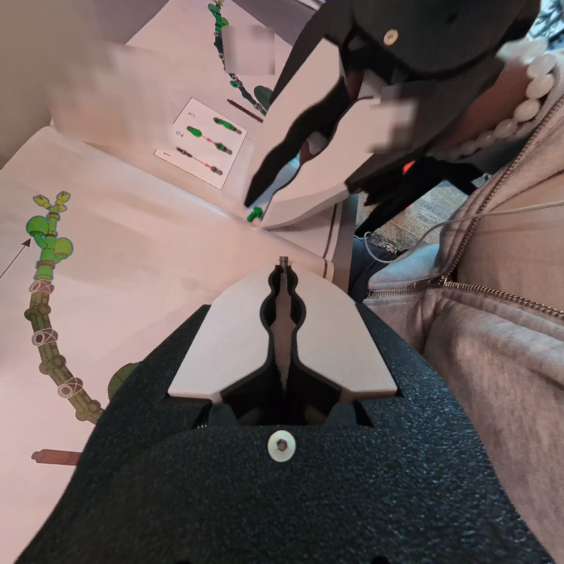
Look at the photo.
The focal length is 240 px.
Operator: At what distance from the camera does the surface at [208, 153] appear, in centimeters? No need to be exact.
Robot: Approximately 15 cm
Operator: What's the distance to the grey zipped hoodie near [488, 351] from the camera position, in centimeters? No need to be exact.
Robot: Approximately 13 cm
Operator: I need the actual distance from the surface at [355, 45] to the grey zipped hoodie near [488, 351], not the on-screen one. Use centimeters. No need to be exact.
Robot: Approximately 18 cm
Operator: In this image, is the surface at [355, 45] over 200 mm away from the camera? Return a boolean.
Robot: False
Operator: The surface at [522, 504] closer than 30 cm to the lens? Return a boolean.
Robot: True
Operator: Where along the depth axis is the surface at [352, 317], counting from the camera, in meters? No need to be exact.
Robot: Approximately 0.09 m
